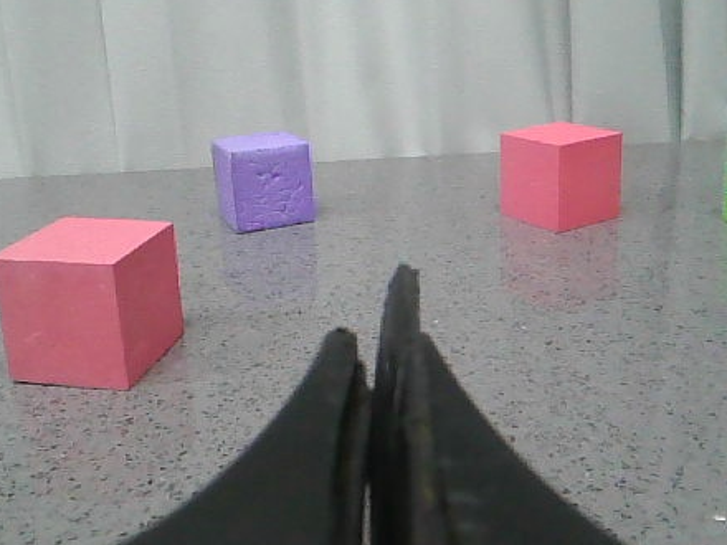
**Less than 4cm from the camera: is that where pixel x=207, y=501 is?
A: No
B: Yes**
A

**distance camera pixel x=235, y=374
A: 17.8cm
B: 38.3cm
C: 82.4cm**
B

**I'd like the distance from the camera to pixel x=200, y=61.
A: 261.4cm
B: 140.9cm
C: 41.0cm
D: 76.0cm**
D

